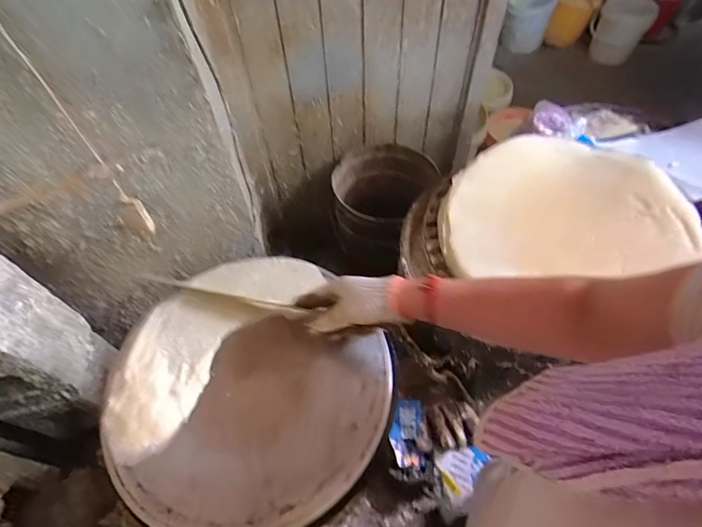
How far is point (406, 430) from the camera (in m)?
0.67
